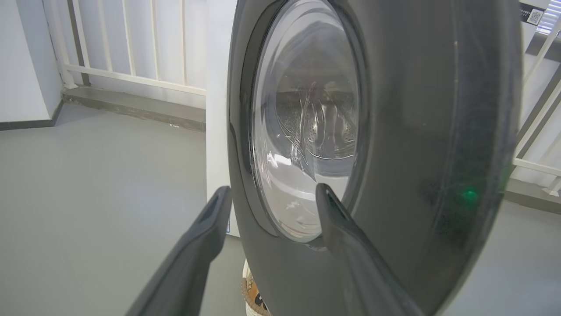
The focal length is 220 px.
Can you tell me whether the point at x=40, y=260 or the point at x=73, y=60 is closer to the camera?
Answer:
the point at x=40, y=260
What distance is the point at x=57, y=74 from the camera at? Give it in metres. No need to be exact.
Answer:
1.3 m
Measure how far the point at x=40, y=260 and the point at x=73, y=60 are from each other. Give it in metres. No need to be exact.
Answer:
1.4 m
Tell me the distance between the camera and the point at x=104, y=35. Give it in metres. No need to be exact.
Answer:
1.2 m
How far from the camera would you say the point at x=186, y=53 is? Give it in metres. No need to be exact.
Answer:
1.2 m
